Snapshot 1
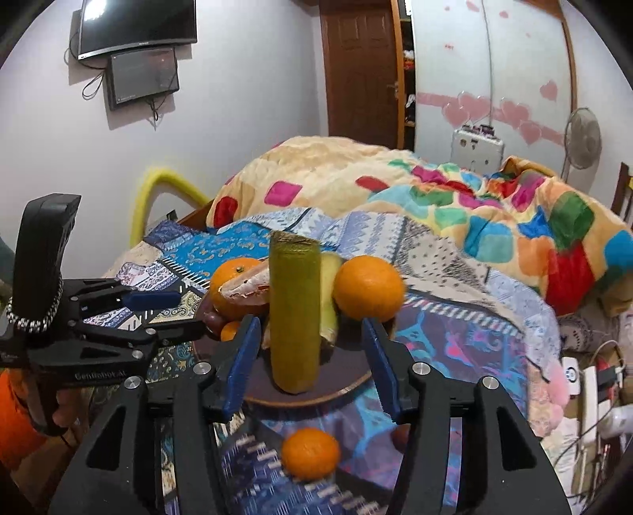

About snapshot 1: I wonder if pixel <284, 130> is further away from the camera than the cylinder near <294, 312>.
Yep
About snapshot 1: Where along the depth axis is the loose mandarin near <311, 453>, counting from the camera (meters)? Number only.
0.113
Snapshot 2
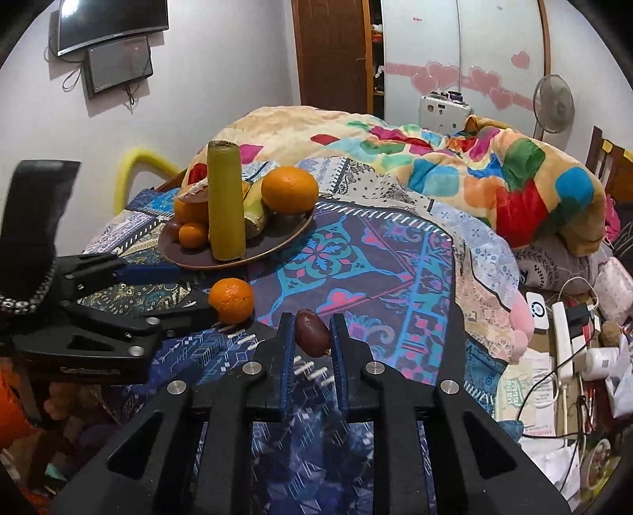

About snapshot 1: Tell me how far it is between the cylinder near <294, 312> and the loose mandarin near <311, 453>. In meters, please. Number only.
0.090
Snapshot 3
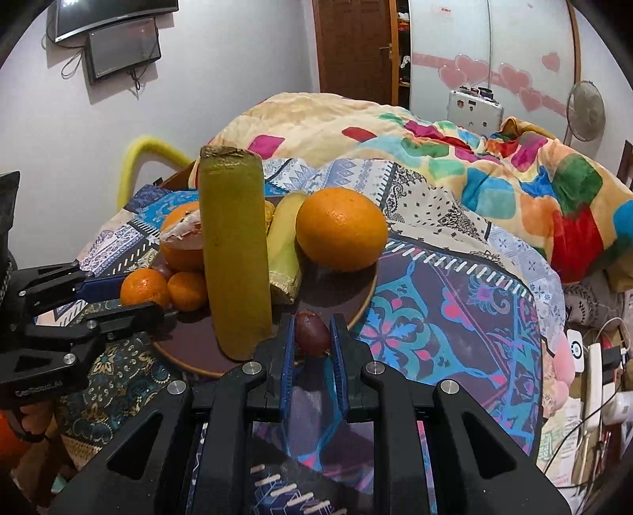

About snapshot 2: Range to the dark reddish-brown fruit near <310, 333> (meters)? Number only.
0.110
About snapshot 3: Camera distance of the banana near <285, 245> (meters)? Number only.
0.164
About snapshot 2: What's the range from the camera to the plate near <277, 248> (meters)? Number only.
0.221
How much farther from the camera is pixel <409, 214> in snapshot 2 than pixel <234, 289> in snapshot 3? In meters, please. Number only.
0.158
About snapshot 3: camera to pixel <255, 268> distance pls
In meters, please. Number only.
0.117
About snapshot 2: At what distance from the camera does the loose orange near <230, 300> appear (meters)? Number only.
0.172
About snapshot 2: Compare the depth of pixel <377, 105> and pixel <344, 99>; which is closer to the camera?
pixel <377, 105>
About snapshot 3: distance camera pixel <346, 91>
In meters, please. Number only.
2.120
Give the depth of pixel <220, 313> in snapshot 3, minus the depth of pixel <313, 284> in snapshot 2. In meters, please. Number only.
-0.092
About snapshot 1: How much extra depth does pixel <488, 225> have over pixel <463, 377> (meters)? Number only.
0.272
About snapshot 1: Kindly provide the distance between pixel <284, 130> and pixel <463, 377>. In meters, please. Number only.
2.265
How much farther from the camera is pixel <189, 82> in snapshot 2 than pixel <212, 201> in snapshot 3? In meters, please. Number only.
1.054
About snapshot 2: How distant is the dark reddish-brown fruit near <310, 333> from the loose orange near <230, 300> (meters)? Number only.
0.085
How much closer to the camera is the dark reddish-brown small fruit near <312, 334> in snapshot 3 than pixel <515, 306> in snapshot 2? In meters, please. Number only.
0.228
